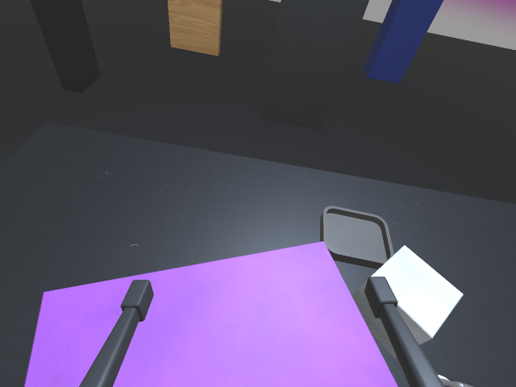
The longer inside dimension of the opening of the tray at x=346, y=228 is 6 centimeters.
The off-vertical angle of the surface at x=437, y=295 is 90°.
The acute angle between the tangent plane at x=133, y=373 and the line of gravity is 90°.
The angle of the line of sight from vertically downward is 44°.
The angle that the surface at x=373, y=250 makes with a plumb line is 90°.
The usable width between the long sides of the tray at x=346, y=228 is 5 centimeters.
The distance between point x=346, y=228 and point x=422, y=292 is 10 centimeters.
